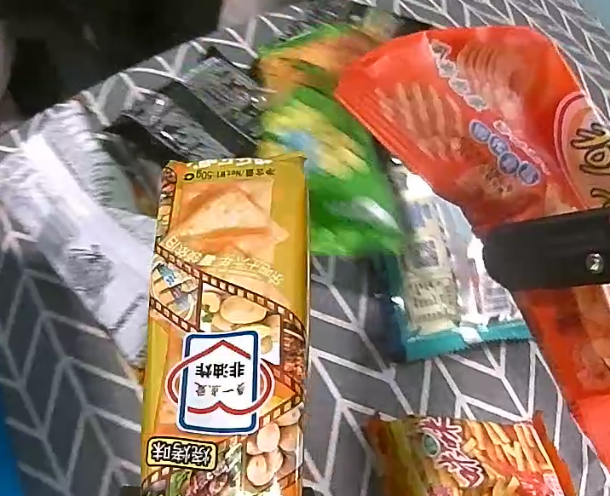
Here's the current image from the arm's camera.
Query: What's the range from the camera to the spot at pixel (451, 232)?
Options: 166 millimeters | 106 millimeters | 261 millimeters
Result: 261 millimeters
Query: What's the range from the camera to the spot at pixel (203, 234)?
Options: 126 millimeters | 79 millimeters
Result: 126 millimeters
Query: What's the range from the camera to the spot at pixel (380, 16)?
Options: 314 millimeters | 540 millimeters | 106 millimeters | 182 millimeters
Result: 314 millimeters
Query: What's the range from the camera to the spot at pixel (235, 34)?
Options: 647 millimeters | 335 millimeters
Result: 335 millimeters
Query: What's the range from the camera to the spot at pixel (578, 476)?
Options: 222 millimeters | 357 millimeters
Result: 222 millimeters
